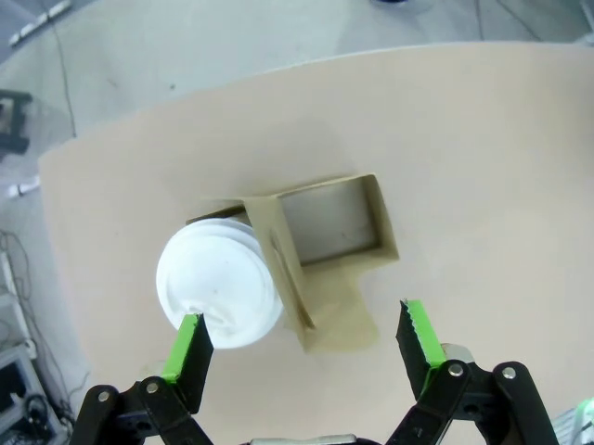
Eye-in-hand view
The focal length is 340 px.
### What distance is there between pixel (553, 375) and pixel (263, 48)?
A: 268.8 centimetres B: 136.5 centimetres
B

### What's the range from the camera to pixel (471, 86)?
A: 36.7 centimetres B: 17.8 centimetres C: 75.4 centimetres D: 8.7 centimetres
A

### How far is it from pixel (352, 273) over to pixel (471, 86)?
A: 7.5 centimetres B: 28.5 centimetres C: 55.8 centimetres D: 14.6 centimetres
B

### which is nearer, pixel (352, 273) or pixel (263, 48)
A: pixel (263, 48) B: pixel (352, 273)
B

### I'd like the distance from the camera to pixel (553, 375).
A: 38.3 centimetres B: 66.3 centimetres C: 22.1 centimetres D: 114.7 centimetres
A

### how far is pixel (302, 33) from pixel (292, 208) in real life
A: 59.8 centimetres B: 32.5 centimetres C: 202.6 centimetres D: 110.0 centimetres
D

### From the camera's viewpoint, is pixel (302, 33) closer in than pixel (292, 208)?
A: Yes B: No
B

